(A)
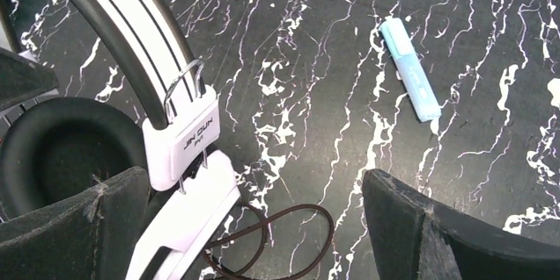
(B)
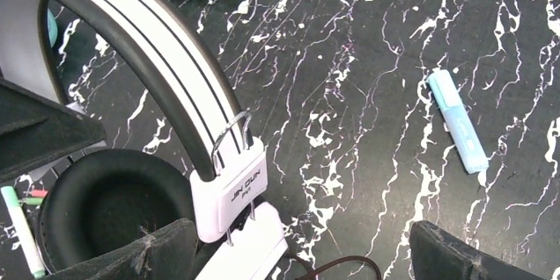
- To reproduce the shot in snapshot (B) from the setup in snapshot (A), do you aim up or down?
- up
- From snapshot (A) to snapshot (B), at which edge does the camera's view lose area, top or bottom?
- bottom
